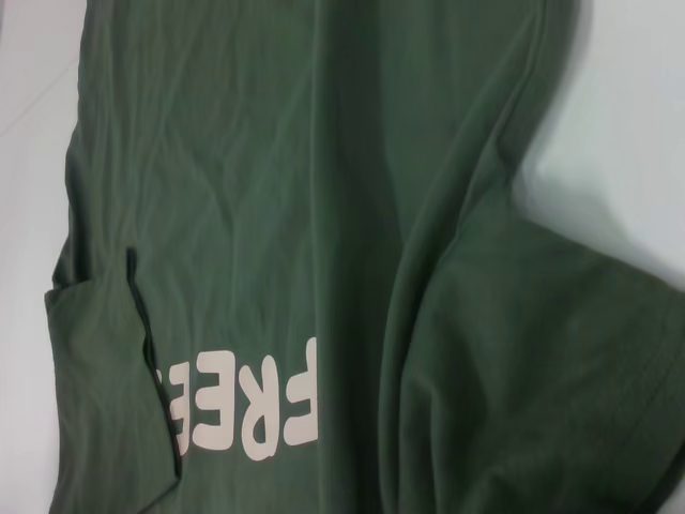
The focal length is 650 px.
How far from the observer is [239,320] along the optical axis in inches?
13.84

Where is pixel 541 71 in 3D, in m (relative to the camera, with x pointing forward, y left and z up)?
(0.230, -0.068, 0.066)

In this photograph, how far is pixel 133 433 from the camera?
42.0 cm

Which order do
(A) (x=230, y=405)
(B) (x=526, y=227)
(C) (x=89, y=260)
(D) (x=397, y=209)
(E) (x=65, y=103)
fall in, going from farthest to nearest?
(E) (x=65, y=103) → (C) (x=89, y=260) → (A) (x=230, y=405) → (D) (x=397, y=209) → (B) (x=526, y=227)

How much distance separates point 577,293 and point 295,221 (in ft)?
0.52

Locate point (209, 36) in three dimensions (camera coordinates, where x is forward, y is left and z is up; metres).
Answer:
(0.429, 0.092, 0.146)

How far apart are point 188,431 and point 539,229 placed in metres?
0.25

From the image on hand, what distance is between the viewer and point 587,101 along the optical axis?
0.722 feet

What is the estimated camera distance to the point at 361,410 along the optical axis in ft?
0.87

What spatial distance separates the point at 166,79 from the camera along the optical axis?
0.47 m

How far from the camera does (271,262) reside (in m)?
0.34

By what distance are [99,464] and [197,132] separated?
23.6cm

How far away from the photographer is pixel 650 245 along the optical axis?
198mm

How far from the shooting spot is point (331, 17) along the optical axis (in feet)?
1.04

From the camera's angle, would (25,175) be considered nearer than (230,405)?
No

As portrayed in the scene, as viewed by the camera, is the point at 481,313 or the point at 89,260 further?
the point at 89,260

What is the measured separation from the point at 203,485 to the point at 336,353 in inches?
5.55

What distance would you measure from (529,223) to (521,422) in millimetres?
67

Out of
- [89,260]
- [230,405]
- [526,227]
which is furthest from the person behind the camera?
[89,260]

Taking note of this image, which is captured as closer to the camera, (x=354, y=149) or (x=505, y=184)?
(x=505, y=184)

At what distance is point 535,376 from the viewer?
8.44 inches

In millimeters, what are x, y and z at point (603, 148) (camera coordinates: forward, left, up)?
(213, -83, 36)

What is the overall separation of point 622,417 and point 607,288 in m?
0.04
